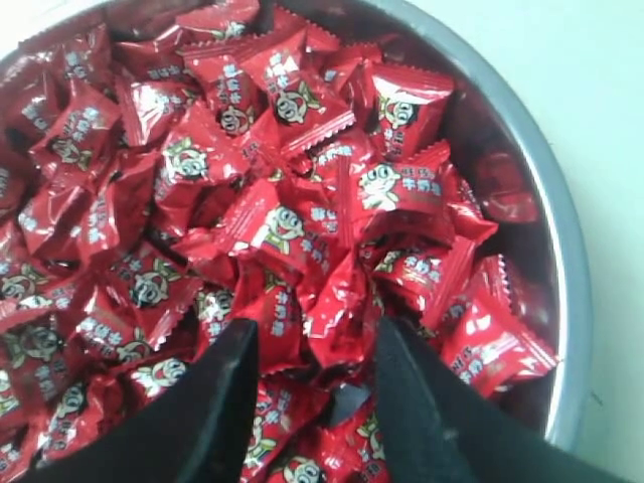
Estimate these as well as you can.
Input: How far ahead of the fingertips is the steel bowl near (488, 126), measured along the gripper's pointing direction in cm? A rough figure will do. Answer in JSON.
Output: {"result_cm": 6}
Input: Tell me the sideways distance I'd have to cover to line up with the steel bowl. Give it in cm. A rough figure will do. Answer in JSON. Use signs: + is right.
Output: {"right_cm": 5}
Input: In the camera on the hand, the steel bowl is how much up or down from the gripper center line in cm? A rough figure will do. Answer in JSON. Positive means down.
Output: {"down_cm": -4}
